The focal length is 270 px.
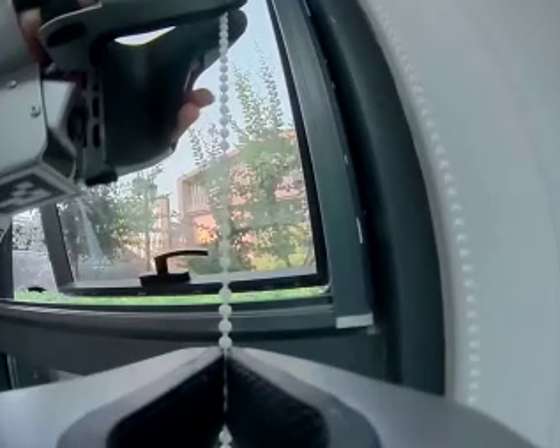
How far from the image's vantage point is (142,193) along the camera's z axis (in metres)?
0.512

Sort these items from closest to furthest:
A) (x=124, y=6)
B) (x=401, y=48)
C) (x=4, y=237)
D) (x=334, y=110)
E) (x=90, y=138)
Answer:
(x=124, y=6) → (x=90, y=138) → (x=401, y=48) → (x=334, y=110) → (x=4, y=237)

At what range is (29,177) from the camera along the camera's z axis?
83 mm

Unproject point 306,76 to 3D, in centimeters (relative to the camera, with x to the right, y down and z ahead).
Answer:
(3.2, -15.3, 26.1)

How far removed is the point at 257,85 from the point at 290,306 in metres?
0.381

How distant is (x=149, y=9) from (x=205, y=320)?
0.252 m

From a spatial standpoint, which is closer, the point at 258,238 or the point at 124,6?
the point at 124,6

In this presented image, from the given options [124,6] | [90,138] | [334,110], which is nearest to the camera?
[124,6]

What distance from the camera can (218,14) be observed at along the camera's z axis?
0.114 m

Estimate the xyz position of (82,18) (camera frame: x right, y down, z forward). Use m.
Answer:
(-0.091, -0.102, 0.087)

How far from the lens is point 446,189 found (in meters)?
0.177

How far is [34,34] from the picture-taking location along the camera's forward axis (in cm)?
8.3

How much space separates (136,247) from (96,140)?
460mm

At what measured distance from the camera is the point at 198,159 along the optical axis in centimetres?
49.2

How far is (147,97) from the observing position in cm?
13.2

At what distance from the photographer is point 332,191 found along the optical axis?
246mm

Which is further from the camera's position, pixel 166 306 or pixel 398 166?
pixel 166 306

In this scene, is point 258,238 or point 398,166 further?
point 258,238

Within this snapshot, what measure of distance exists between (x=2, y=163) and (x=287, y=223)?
423mm

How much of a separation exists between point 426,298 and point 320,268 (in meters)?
0.283

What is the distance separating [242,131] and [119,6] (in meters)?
0.376

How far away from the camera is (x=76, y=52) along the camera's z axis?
10.0 centimetres

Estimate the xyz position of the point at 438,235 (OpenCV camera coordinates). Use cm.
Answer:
(11.9, 0.9, 19.3)
